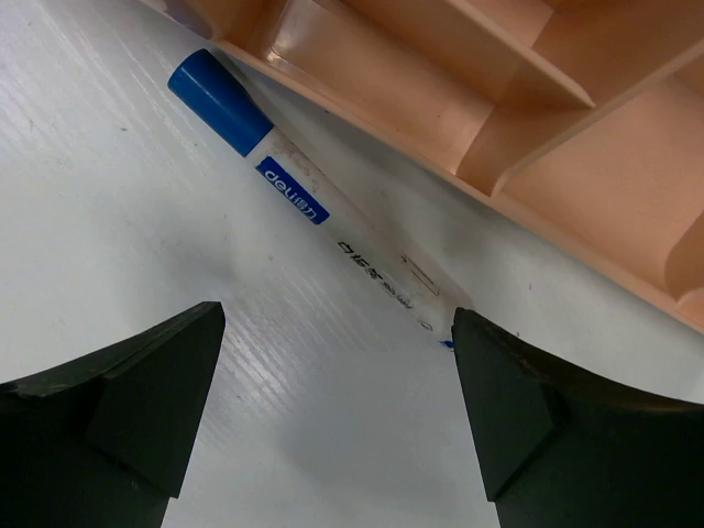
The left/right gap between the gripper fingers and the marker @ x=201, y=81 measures 3.9 cm to the left.
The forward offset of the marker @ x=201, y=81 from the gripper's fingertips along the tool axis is 4.2 cm.
